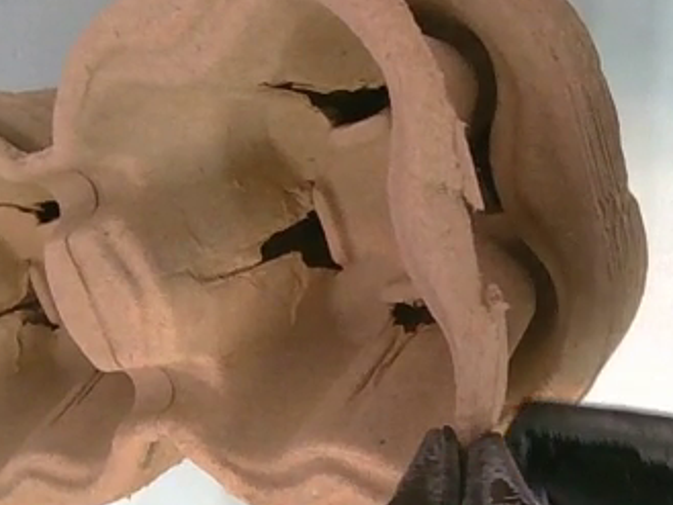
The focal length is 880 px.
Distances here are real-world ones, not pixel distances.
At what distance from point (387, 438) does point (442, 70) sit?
0.212 feet

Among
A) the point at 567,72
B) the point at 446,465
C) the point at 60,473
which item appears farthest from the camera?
the point at 60,473

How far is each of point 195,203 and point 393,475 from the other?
67 millimetres

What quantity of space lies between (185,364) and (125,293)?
0.060ft

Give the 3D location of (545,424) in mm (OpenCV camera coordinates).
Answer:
(33, 27, 136)

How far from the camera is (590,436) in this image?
12.9cm

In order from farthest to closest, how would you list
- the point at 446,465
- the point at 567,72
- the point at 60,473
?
the point at 60,473
the point at 567,72
the point at 446,465

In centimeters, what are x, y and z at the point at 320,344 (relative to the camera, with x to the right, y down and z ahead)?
(-0.3, 1.9, 18.4)

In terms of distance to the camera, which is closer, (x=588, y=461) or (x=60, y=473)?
(x=588, y=461)

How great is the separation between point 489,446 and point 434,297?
2.4 centimetres

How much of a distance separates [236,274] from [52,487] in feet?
0.204

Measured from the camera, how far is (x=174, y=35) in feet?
0.510

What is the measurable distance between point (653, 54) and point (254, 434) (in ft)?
0.544

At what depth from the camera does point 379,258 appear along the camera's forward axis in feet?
0.610

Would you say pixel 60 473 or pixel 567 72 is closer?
pixel 567 72

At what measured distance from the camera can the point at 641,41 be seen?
254 millimetres

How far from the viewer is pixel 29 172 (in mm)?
175

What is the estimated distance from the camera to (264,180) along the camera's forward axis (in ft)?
0.608

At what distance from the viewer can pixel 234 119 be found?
175 mm

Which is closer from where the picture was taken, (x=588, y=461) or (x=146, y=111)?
(x=588, y=461)

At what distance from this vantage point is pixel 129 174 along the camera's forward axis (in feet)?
0.571

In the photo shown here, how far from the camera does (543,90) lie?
0.149 metres

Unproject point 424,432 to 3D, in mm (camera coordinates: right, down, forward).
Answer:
(16, 32, 154)
